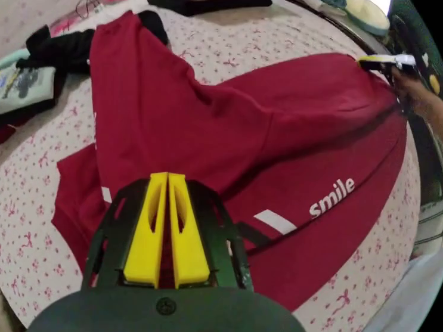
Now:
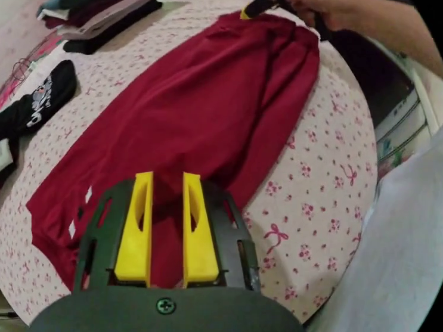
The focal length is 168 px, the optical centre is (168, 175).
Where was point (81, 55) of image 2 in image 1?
[173, 13]
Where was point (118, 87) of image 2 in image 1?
[230, 68]
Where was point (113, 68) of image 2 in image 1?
[220, 43]
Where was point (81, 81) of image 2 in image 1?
[172, 39]
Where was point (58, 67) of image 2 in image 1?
[142, 15]
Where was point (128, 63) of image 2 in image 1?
[240, 46]
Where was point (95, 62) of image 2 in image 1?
[192, 27]
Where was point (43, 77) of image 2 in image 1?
[113, 20]
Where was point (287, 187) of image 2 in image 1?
[364, 259]
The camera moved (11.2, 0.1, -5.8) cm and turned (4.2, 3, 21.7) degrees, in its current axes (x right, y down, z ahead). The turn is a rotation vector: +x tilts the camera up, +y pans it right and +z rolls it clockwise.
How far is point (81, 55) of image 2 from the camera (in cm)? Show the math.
In image 1: (173, 13)
Lens distortion: too large to triangulate
Estimated depth ≈ 41.8 cm
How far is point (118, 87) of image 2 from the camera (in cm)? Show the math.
In image 1: (230, 68)
Lens distortion: too large to triangulate
Estimated depth ≈ 28.7 cm
